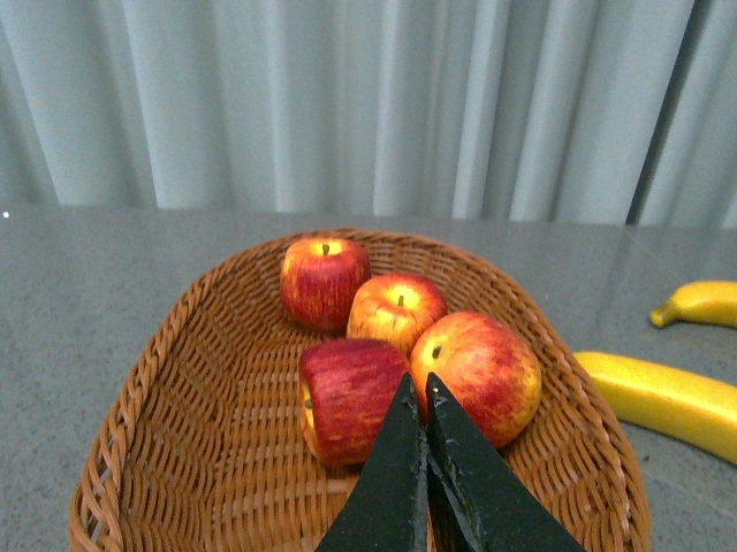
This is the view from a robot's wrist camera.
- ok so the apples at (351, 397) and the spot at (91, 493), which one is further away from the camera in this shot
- the apples at (351, 397)
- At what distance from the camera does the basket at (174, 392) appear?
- roughly 25 cm
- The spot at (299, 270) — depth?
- roughly 33 cm
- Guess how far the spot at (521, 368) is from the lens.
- roughly 23 cm
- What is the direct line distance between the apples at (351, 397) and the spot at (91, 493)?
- roughly 11 cm
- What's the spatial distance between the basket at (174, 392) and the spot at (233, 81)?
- roughly 46 cm
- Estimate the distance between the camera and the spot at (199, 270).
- roughly 48 cm
